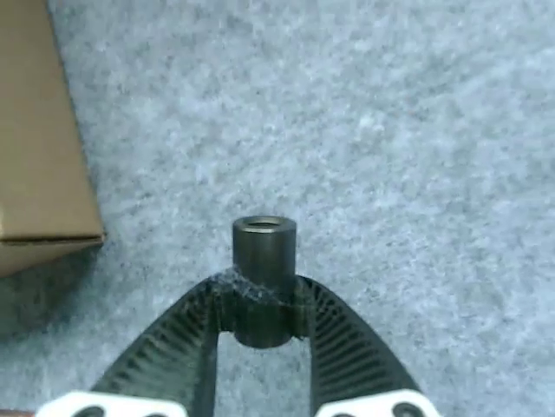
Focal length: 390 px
Of the held sleeve located at (264, 248) and the spot at (298, 253), which has the smaller depth?
Answer:
held sleeve located at (264, 248)
Estimate the distance between the camera and the spot at (293, 106). Answer in millimeters. No need to be exact.
Answer:
150
Estimate the distance between the camera and the spot at (90, 135). Answer in millimeters. No need to be exact.
Answer:
169
The spot at (226, 45) vs the spot at (482, 366), which is nearer the lens?
Answer:
spot at (482, 366)
Looking at this photo, what's the depth of the spot at (355, 175), in millimeters? No need to be exact.
Answer:
145
Please tell me the depth of the spot at (8, 105) as seen from the camera. Answer in millimeters. No need to be exact.
Answer:
134
Find the real distance, not the image one, between the held sleeve located at (264, 248) and the spot at (298, 253). Answer in millimeters. No need to be exact.
Answer:
48
